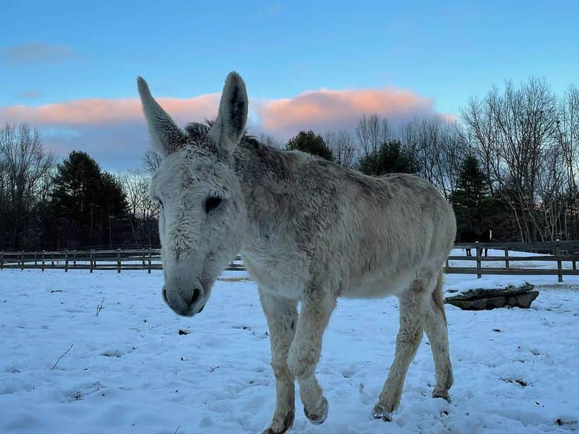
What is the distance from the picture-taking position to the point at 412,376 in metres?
4.79

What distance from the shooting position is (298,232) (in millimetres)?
2884

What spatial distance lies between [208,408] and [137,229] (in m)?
53.0

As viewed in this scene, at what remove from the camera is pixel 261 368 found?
4.98 metres

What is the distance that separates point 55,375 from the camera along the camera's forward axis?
4311 mm

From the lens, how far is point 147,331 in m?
6.71

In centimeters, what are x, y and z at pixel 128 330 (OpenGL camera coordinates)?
(-264, -186, -671)

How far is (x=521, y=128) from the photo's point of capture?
34.0 metres

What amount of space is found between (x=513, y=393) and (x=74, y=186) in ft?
162

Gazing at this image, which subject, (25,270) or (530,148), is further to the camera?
(530,148)

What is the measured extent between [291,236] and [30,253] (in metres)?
27.5

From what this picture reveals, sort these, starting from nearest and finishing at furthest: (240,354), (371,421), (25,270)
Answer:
(371,421) < (240,354) < (25,270)

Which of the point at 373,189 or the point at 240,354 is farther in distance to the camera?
the point at 240,354

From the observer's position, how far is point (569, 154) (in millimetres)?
33658

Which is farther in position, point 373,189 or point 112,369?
point 112,369

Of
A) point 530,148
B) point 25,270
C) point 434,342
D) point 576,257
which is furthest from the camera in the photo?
point 530,148

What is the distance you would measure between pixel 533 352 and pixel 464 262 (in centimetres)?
2413

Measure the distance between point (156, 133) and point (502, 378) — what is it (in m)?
4.59

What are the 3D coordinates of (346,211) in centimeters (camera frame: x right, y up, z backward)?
(44, 4, -318)

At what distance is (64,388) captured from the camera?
3924 mm

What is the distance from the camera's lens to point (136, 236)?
51.7m

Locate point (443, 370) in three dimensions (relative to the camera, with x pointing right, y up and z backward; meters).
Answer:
(1.52, -1.52, -4.16)

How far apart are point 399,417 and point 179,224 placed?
8.64ft
